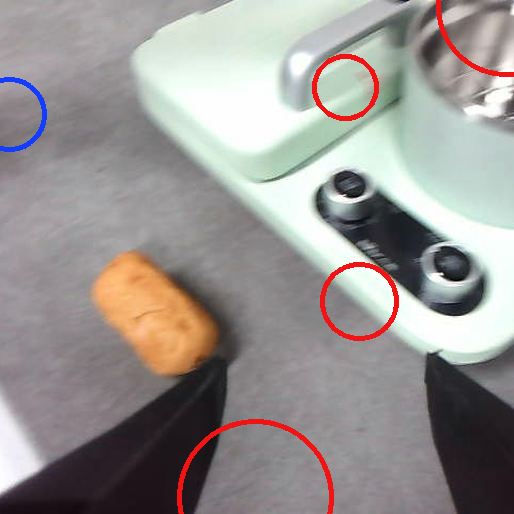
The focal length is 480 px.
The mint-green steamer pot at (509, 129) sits 264 mm from the camera.
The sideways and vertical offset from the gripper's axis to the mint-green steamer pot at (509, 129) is 100 mm right and 41 mm up.
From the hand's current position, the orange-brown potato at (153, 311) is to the left.
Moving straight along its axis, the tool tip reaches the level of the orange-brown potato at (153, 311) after 160 mm.
